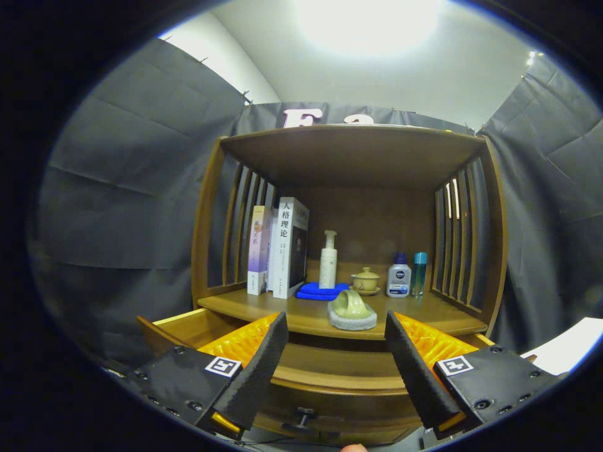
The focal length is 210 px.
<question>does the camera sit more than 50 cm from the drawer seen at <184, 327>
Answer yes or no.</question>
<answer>No</answer>
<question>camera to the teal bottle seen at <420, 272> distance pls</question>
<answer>47 cm</answer>
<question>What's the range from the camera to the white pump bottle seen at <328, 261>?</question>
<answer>53 cm</answer>
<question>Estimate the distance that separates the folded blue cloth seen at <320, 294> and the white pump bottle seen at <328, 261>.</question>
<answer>11 cm</answer>
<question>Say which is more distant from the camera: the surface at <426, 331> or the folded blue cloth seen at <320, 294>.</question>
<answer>The folded blue cloth seen at <320, 294></answer>
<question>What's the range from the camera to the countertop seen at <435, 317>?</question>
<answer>29 cm</answer>
